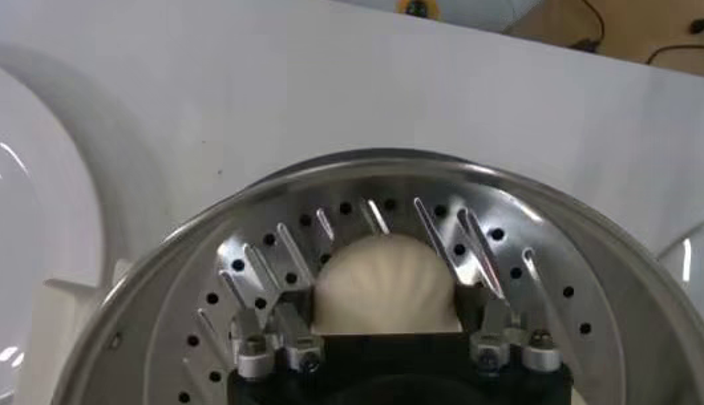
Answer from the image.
Let me know the depth of the baozi at (385,282). Measure in centimeters.

about 23.1 centimetres

So how far away from us is the point at (278,121) in this picture? Measure in centimeters.

about 38.5 centimetres

Report the depth value at the point at (108,157). Measure in centimeters.

about 39.2 centimetres

What is the distance between the baozi at (385,282) and the point at (56,231), measured point to point? Measure in centimeters.

about 31.4 centimetres

How far is the point at (109,24) from the point at (636,336)? Measure in centimeters.

about 44.8 centimetres

What is the Euclidean distance between the point at (278,121) and the point at (575,193)? Measure in centimeters.

about 27.4 centimetres

